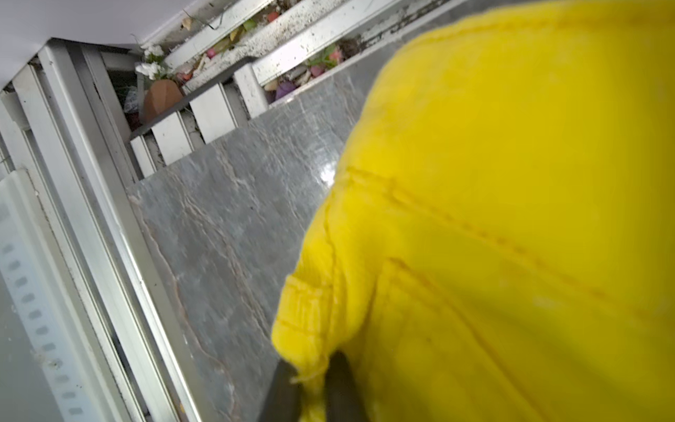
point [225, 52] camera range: 183 mm
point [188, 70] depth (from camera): 192 mm
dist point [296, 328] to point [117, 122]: 168 mm
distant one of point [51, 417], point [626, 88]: point [51, 417]
